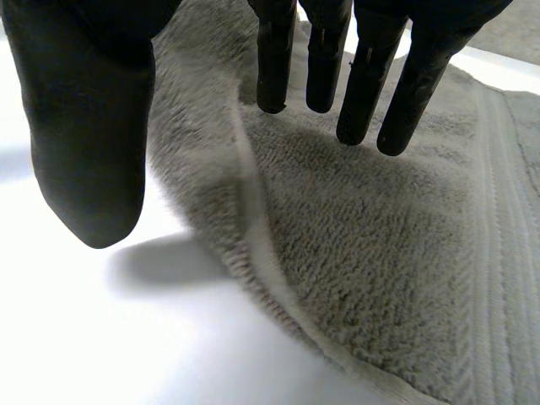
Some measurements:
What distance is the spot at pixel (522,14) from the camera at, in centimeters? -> Looks like 60.7 cm.
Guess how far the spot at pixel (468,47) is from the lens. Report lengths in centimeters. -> 66.0 cm from the camera.
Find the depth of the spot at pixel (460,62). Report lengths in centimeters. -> 60.6 cm, roughly.
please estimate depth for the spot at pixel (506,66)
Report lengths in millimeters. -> 594 mm from the camera.
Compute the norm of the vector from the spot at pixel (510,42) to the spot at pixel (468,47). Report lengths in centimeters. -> My estimate is 6.8 cm.
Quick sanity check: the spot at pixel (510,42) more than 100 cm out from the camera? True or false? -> False
